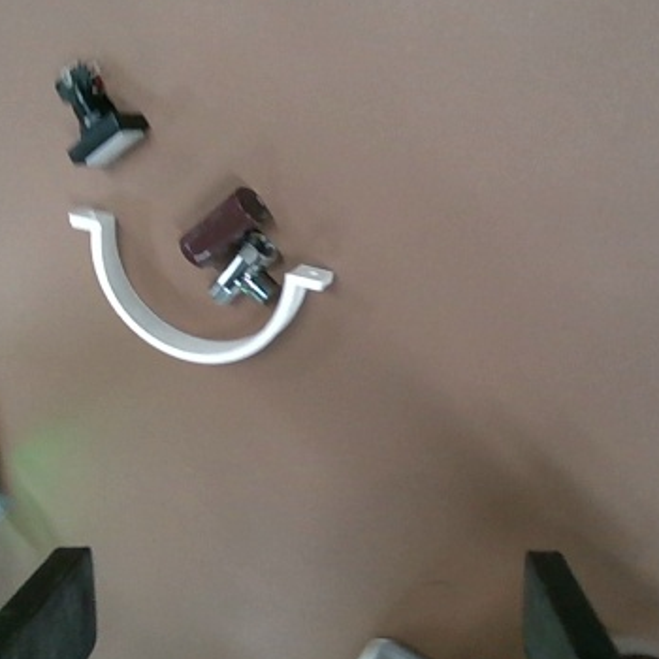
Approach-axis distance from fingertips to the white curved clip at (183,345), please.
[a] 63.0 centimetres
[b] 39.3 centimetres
b
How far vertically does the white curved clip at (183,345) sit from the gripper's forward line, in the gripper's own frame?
0.5 centimetres up.
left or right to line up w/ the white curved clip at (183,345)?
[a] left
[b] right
a
